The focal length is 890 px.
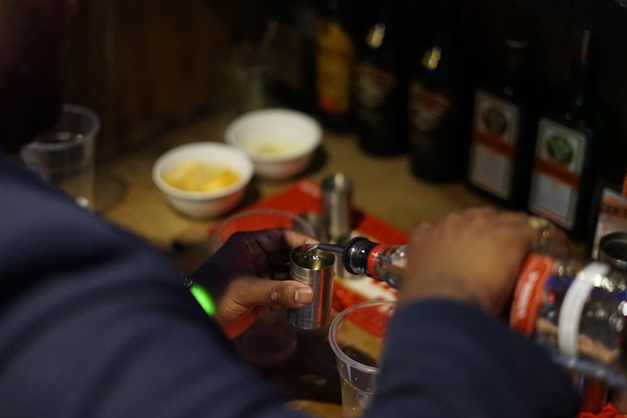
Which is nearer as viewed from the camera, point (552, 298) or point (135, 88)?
point (552, 298)

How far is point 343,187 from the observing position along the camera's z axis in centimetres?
126

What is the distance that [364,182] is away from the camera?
55.5 inches

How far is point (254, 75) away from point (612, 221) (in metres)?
0.67

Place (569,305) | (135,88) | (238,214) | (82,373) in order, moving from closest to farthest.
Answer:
(82,373) < (569,305) < (238,214) < (135,88)

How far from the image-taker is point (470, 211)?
0.74m

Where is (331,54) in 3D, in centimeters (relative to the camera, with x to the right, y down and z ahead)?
(3, -25, 143)

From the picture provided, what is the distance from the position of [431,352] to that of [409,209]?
2.47 ft

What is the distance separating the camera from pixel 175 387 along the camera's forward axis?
1.81 feet

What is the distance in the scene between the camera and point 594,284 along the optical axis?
694 mm

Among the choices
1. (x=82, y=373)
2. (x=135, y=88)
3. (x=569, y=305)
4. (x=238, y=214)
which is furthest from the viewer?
(x=135, y=88)

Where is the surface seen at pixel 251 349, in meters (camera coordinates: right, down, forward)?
(-0.07, 0.17, 1.06)

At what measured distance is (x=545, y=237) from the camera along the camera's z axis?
784 millimetres

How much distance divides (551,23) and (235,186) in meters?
0.51

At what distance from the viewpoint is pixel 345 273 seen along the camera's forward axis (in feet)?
3.88

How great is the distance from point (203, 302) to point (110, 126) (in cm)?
61

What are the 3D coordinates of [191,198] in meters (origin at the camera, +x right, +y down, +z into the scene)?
(-0.18, -0.01, 1.29)

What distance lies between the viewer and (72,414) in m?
0.54

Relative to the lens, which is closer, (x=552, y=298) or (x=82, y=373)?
(x=82, y=373)

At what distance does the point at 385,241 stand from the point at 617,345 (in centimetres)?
55

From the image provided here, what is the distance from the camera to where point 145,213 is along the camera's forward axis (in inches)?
52.9

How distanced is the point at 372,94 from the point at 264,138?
0.69 ft

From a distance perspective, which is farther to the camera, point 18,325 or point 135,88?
point 135,88
